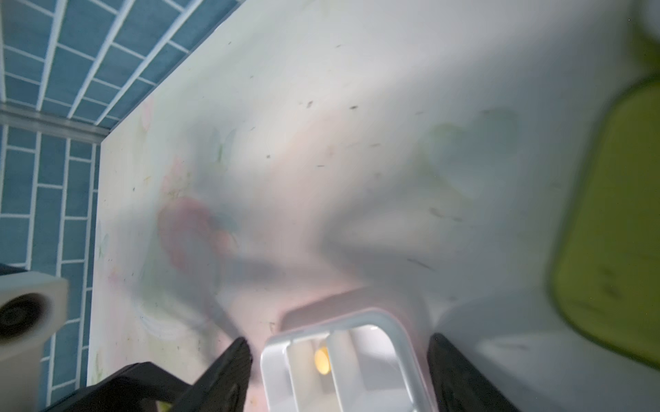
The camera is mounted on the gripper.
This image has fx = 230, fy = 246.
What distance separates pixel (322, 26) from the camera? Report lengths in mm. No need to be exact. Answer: It's 147 mm away.
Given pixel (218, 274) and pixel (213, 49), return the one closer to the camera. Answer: It looks like pixel (218, 274) is nearer.
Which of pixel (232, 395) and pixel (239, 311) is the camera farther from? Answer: Probably pixel (239, 311).
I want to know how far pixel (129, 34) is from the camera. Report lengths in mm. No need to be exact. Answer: 283 mm from the camera.
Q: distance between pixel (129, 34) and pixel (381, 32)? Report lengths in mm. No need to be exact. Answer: Close to 337 mm.
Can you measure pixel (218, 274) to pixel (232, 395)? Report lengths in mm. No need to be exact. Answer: It comes to 134 mm.
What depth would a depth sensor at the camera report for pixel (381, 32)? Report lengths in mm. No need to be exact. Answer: Looks like 122 mm.
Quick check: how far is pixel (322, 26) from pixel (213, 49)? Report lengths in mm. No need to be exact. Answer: I'd say 147 mm.
